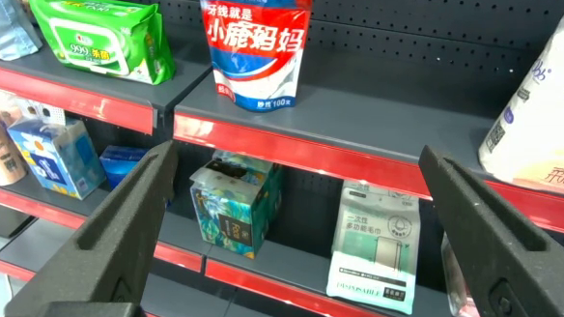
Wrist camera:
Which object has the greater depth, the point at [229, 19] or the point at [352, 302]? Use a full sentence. Of the point at [229, 19] and the point at [352, 302], the more distant from the viewpoint is the point at [352, 302].
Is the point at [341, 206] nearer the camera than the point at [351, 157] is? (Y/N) N
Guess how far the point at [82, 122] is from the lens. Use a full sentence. The distance between the camera and the point at [82, 122] comes out to 70.2 centimeters.
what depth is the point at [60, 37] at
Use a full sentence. Seen from the camera, the point at [60, 37] lies at a depth of 45.0 centimeters.
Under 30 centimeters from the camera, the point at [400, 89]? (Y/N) N
